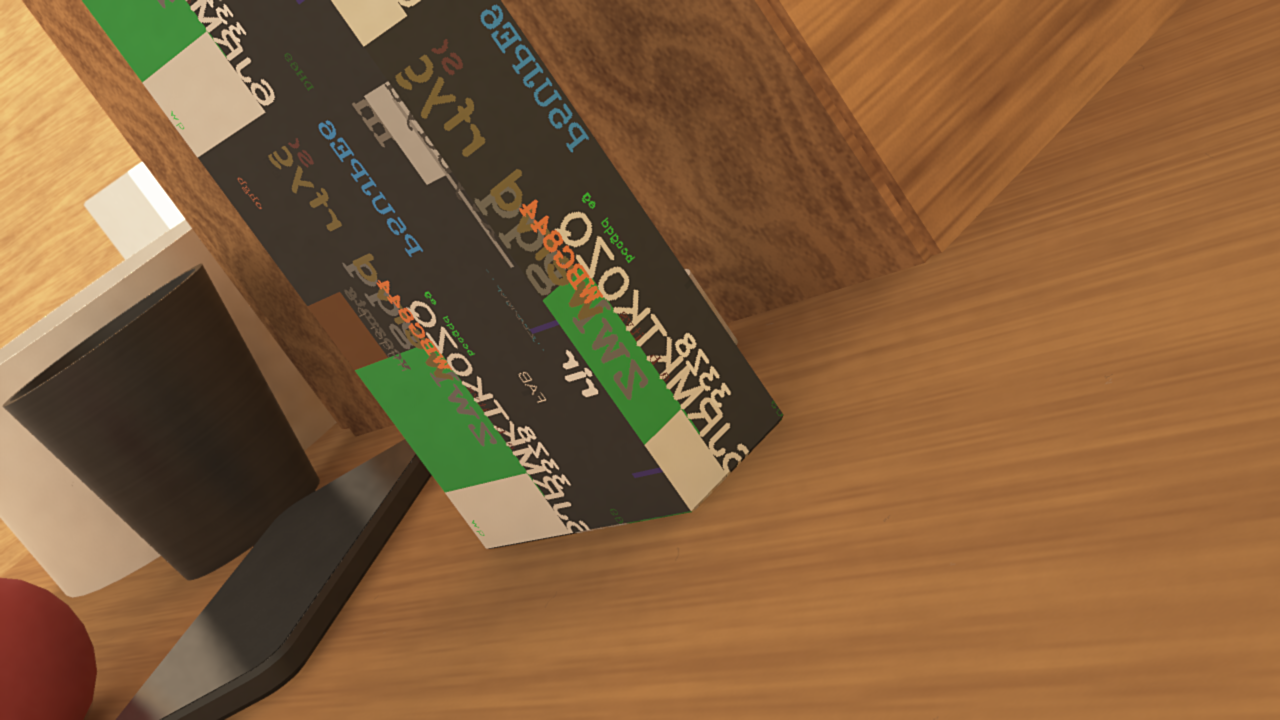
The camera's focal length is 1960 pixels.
### Which is more close to camera, the cup at pixel (172,426) or point (1069,391)?
The nearer one is point (1069,391).

### Which is more close to camera, point (346,80) or the phone at pixel (283,594)?
The nearer one is point (346,80).

### Which is more close to camera, point (239,250) or point (662,485)?
The nearer one is point (662,485).

